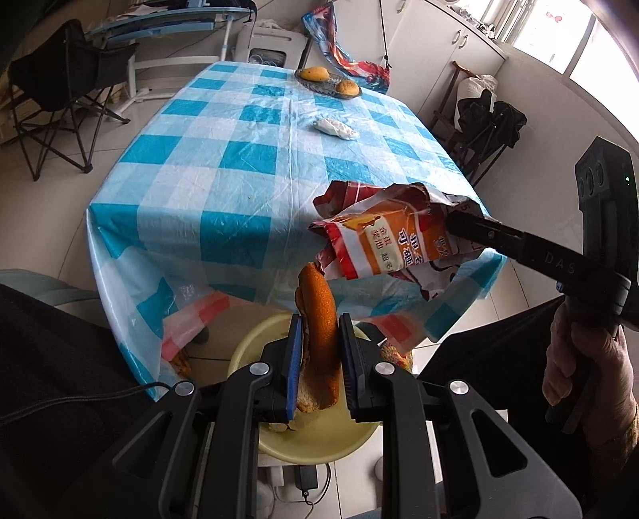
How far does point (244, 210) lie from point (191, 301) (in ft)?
0.534

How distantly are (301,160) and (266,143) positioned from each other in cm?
4.6

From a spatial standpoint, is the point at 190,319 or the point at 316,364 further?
the point at 190,319

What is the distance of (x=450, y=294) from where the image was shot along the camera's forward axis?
0.323m

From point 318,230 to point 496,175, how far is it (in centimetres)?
162.1

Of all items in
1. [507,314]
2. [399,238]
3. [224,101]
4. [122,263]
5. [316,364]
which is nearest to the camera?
[316,364]

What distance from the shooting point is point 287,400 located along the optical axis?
0.213ft

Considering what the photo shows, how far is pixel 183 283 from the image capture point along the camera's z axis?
248 mm

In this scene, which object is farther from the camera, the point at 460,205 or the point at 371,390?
the point at 460,205

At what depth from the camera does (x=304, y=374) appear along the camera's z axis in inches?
3.86

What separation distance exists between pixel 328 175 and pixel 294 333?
186 millimetres

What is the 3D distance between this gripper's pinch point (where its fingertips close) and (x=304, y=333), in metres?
0.021

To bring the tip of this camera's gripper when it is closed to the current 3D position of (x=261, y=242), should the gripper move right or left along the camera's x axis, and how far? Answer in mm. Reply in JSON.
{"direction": "left", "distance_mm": 43}

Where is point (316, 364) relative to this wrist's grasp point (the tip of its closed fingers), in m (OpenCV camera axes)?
(0.000, 0.010, -0.031)

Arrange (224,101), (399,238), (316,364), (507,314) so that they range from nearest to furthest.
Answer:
(316,364), (399,238), (224,101), (507,314)

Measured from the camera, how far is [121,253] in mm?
169

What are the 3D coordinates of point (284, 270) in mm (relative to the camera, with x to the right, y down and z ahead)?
(-29, 9, 219)

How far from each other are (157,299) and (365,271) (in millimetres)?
213

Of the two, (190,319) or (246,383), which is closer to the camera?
(246,383)

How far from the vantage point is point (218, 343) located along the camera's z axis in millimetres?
511

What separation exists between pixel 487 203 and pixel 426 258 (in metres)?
1.583

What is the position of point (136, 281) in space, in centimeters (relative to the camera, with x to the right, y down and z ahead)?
(-17.3, 2.0, 18.9)

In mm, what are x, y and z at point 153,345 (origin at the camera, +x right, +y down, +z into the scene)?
(-171, 89, 204)

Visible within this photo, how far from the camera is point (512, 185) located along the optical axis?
3.602ft

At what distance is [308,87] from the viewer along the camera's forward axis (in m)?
0.391

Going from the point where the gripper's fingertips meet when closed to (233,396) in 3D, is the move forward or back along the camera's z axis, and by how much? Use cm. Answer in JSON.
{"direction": "back", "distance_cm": 7.0}

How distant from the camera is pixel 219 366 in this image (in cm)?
48.4
